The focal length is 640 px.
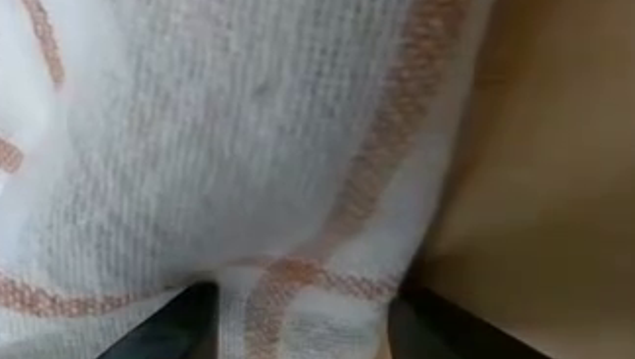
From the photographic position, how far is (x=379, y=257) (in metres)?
0.101

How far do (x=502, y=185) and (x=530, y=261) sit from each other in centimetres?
1.2

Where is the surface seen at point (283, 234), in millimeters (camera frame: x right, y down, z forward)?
(-6, 9, 98)

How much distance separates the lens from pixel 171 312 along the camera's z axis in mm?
84

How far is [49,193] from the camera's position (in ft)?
0.320

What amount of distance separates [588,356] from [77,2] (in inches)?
3.58

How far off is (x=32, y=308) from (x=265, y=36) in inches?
2.49

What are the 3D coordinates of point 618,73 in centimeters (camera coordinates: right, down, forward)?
(3.4, -1.2, 7.7)

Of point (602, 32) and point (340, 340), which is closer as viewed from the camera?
point (602, 32)

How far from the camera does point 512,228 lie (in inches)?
3.70

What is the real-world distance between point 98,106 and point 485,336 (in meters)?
0.062

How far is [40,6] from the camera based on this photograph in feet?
0.341

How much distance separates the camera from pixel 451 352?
0.266ft

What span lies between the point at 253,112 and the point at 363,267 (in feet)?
0.107

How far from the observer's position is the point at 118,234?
0.315ft

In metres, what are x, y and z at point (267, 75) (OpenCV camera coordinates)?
(-0.007, -0.013, 0.082)

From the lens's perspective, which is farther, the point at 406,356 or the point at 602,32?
the point at 406,356

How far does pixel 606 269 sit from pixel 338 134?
40 mm

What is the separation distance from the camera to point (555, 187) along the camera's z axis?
0.288 feet

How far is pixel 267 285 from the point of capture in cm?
10.6
